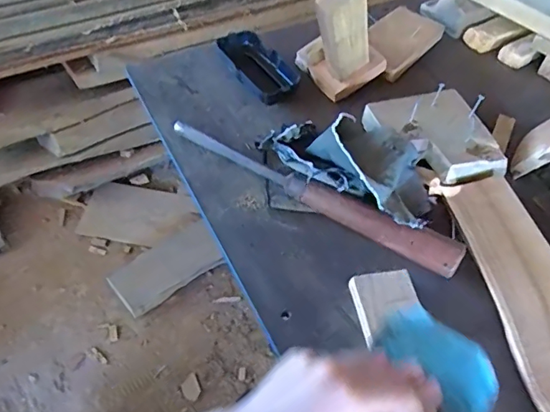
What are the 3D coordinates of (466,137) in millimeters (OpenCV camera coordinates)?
(183, -65, 456)

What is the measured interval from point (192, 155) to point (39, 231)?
37.53 inches

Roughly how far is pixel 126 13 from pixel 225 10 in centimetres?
27.3

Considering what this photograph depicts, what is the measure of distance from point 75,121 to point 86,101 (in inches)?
2.69

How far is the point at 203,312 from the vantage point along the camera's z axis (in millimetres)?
1162

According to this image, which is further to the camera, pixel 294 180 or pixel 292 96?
pixel 292 96

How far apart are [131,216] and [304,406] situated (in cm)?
110.5

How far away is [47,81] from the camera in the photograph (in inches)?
56.39

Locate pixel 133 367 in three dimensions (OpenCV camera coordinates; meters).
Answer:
(-0.317, 0.363, 1.085)

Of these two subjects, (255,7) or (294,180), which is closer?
(294,180)

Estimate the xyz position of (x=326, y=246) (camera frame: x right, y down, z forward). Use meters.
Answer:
(0.045, 0.036, 0.420)

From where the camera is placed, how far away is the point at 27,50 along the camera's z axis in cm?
121.7

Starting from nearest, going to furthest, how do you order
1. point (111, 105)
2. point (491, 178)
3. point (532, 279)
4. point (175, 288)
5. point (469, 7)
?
point (532, 279) < point (491, 178) < point (469, 7) < point (175, 288) < point (111, 105)

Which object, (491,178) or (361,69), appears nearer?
(491,178)

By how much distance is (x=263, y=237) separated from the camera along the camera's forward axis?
0.424 metres

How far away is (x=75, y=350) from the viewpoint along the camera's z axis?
110.4 centimetres

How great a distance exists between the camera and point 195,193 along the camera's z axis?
44.0 cm

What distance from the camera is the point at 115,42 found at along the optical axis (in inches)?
51.26

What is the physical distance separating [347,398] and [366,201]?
18.1 centimetres

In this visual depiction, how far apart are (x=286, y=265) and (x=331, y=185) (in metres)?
0.081

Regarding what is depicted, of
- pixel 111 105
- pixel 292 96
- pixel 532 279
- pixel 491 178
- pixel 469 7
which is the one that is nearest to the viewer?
pixel 532 279

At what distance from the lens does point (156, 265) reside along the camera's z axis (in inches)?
46.70

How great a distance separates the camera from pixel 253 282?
0.396m
